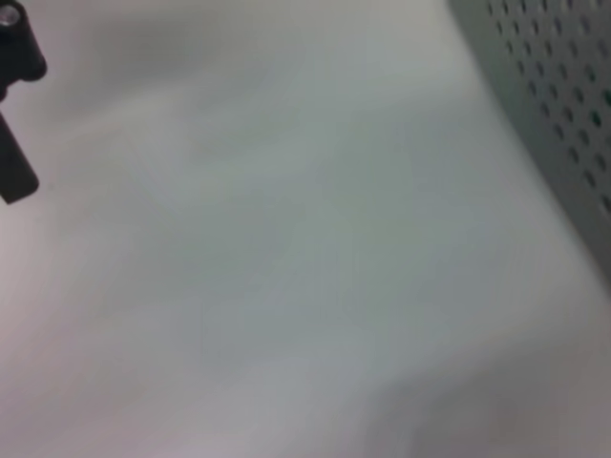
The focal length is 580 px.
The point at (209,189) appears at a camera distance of 10.0 inches.
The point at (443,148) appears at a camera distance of 9.9 inches.
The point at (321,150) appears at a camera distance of 10.1 inches.
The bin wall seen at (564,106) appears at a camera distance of 7.8 inches.
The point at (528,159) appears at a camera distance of 9.4 inches.
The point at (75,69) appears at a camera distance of 11.4 inches.
